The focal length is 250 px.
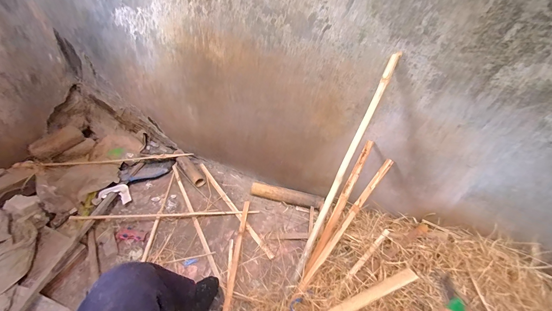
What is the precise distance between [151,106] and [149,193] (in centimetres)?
41.9

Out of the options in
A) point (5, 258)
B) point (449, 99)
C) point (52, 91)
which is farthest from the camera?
point (52, 91)

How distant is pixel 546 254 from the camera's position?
0.898 meters

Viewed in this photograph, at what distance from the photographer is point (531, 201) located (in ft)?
2.636

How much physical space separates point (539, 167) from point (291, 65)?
2.583ft

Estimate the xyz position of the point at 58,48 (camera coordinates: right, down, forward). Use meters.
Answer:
(-0.994, -0.489, 1.147)

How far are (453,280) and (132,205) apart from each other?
132.3cm

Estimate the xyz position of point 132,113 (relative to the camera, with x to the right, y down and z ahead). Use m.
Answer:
(-0.735, -0.212, 1.282)

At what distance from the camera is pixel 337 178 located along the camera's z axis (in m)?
0.781

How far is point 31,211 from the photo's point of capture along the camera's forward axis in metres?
1.025

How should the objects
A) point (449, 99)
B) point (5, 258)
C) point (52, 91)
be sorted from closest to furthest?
point (449, 99)
point (5, 258)
point (52, 91)

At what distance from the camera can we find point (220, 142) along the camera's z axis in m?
1.242

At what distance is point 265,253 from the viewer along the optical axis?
1002 mm

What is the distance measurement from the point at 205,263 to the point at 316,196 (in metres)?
0.542

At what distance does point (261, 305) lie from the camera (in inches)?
31.76

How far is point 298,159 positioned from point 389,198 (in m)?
0.407

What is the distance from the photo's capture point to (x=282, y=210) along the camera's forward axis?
1.160 m

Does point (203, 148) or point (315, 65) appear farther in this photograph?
point (203, 148)

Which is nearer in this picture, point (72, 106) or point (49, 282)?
point (49, 282)

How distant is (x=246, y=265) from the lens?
38.31 inches

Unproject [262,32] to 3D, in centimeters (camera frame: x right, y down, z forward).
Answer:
(-4.2, -37.6, 76.6)

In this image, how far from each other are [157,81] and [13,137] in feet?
2.483
